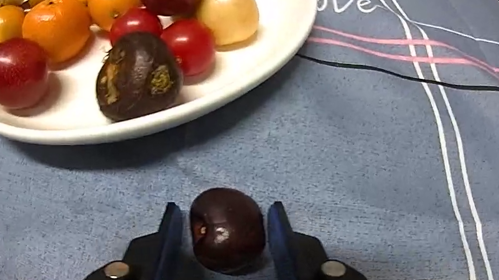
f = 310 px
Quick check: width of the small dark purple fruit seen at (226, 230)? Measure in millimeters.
27 millimeters
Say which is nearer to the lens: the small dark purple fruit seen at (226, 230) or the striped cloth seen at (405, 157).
The small dark purple fruit
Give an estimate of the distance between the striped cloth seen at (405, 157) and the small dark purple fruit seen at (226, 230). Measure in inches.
4.0 inches
